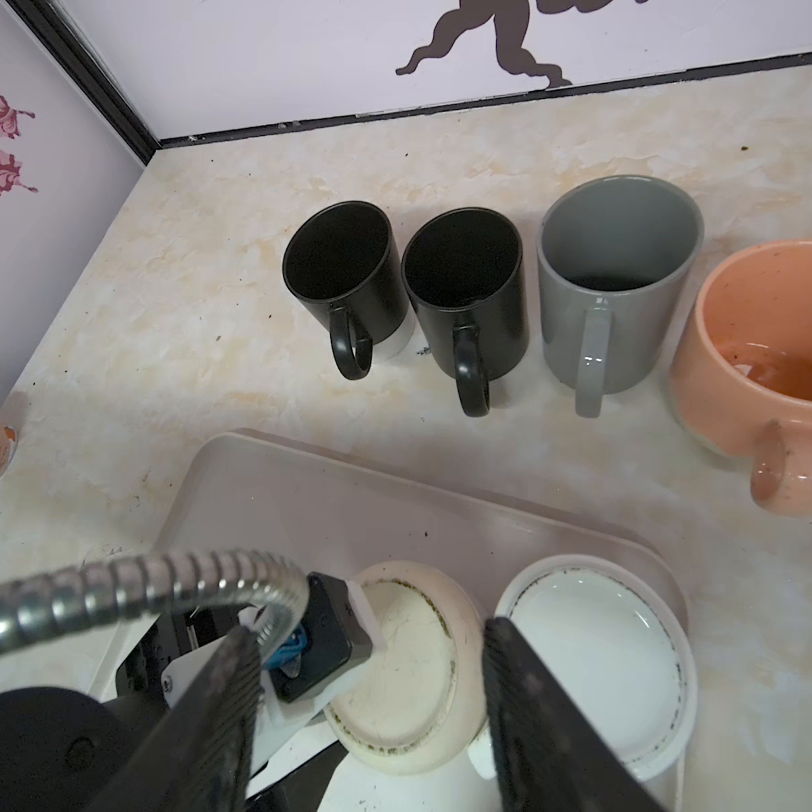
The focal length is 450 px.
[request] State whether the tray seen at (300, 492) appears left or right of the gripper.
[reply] Left
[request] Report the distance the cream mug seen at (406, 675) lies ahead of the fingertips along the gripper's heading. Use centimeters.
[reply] 6.3 centimeters
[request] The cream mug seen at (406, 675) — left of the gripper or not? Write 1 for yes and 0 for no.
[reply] 0
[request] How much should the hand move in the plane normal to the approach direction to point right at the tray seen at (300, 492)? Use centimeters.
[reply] 5.2 centimeters to the left, then 15.3 centimeters down
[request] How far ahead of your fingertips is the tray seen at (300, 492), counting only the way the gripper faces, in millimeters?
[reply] 235 millimeters
